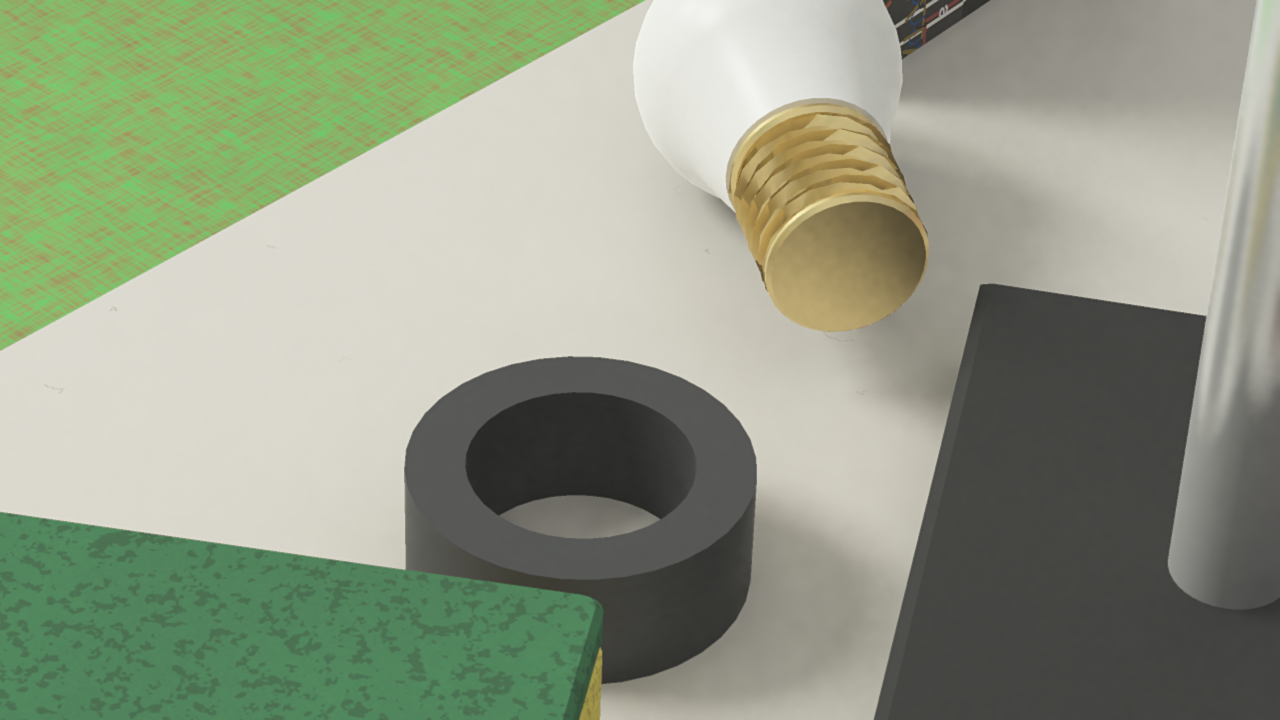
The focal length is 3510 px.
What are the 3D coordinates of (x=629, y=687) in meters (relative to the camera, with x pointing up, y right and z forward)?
(-0.045, -0.001, 0.477)

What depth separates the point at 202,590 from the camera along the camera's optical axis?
0.434m

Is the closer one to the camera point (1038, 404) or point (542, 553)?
point (542, 553)

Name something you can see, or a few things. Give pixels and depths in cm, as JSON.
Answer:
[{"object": "bulb", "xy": [791, 143], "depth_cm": 52.5}]

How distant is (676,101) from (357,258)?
5.6cm

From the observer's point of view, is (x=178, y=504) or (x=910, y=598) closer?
(x=910, y=598)

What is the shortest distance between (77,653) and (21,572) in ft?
0.056

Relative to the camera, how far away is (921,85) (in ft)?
1.962

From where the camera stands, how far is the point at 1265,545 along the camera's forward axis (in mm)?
461

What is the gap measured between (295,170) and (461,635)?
4.631 ft

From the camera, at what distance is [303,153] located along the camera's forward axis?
1.838 metres

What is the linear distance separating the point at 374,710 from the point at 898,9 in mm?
217

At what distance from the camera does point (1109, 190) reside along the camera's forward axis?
57.4 centimetres

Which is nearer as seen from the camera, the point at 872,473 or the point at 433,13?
the point at 872,473

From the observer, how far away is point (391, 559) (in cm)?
49.6

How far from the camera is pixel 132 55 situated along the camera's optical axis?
75.11 inches

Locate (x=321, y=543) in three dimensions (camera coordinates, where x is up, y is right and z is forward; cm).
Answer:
(-2.6, -4.5, 49.9)

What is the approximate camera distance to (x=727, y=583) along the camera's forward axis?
1.575 ft
